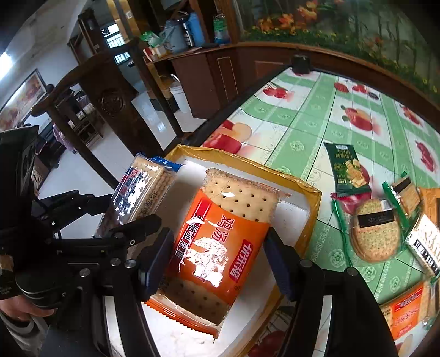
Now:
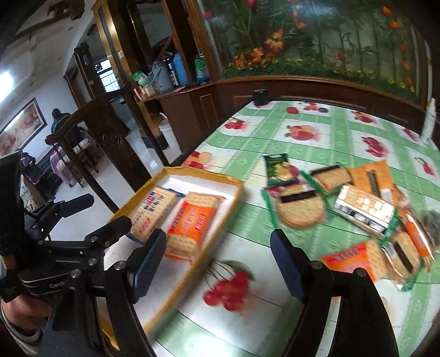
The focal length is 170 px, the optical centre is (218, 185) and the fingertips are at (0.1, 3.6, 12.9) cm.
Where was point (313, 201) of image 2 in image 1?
[391, 227]
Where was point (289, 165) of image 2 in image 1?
[359, 165]
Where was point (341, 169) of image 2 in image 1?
[411, 184]
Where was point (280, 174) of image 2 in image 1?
[352, 177]
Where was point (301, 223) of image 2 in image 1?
[377, 258]
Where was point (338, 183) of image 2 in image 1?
[413, 205]
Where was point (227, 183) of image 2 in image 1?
[297, 191]
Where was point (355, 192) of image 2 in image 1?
[428, 224]
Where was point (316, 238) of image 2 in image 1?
[384, 274]
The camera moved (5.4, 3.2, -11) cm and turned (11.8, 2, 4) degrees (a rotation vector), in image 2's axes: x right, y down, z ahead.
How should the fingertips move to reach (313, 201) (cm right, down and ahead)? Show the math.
In image 1: (391, 227)
Lens distortion: too large to triangulate
Depth by eye ≈ 21.3 cm
Right of the camera ≈ 13.6 cm
Down from the camera ≈ 2.2 cm
From the fingertips = (right, down, depth) - fingertips = (13.6, 2.2, 21.3) - (0.1, 3.6, 12.9) = (13.5, -1.4, 8.4) cm
Between the fingers? no
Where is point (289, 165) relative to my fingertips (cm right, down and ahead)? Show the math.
In image 1: (359, 165)
Lens distortion: too large to triangulate
Depth by eye ≈ 28.7 cm
Right of the camera ≈ 12.9 cm
Down from the camera ≈ -3.7 cm
From the fingertips = (right, down, depth) - fingertips = (12.9, -3.7, 28.7) - (0.1, 3.6, 12.9) = (12.8, -7.3, 15.8) cm
Between the fingers? no
